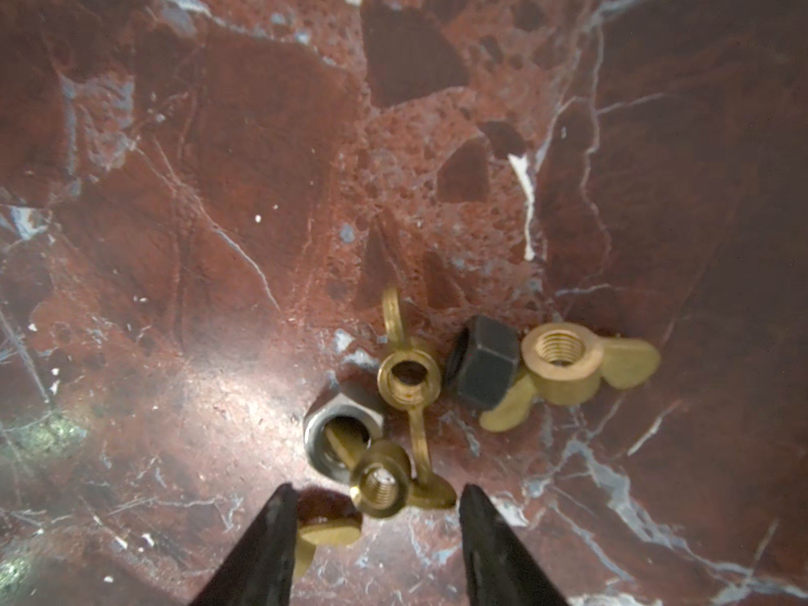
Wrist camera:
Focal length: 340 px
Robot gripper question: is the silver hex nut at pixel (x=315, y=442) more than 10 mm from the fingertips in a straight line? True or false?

true

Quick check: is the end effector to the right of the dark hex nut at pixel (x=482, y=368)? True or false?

false

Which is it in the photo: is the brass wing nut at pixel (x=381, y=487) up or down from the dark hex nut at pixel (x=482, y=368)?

down

